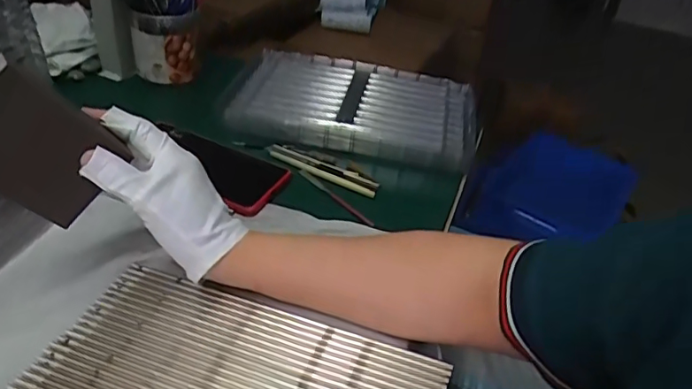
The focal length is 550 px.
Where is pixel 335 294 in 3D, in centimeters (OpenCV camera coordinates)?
(-0.7, 7.1, 39.0)

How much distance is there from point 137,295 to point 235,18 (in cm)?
63.9

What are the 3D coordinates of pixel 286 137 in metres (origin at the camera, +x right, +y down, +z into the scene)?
(-0.065, -0.062, 0.595)

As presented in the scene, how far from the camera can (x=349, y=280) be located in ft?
1.256

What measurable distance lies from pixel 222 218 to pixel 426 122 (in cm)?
29.7

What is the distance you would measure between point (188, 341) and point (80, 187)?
12.7 centimetres

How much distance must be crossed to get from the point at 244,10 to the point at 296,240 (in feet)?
2.013

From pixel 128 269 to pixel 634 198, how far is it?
131.7 centimetres

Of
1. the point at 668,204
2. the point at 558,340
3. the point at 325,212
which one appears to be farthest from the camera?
the point at 668,204

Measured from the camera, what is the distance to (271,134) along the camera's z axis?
1.947 ft

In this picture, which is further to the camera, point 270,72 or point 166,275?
point 270,72

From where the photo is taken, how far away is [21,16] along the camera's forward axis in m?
0.385

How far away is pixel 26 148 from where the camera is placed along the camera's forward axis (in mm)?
338

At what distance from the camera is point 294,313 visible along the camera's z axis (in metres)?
0.408

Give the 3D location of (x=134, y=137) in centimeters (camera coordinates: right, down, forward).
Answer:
(-14.7, -4.0, 38.2)

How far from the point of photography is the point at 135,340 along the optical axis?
14.82 inches

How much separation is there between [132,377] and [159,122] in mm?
303

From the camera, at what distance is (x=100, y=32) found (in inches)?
24.61

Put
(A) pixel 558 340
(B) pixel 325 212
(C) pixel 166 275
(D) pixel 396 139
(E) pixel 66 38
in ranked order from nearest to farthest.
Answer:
(A) pixel 558 340 → (C) pixel 166 275 → (B) pixel 325 212 → (D) pixel 396 139 → (E) pixel 66 38

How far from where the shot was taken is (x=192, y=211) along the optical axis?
376 mm

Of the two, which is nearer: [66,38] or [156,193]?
[156,193]

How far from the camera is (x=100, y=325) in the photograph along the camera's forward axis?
384 millimetres

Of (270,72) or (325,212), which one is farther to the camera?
(270,72)
